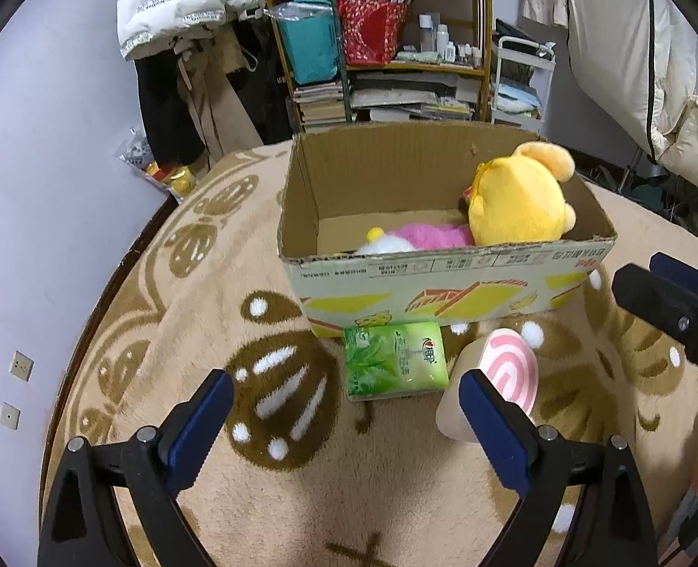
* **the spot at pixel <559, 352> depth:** 21 centimetres.
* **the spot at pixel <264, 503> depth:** 17 centimetres.
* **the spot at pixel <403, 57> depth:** 74 centimetres.
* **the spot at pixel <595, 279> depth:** 24 centimetres.
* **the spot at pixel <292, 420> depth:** 21 centimetres.
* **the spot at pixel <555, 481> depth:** 4 centimetres.
